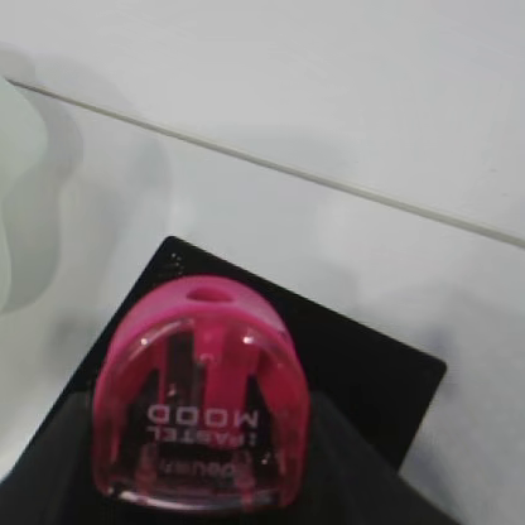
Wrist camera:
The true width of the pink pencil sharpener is 3.5 cm.
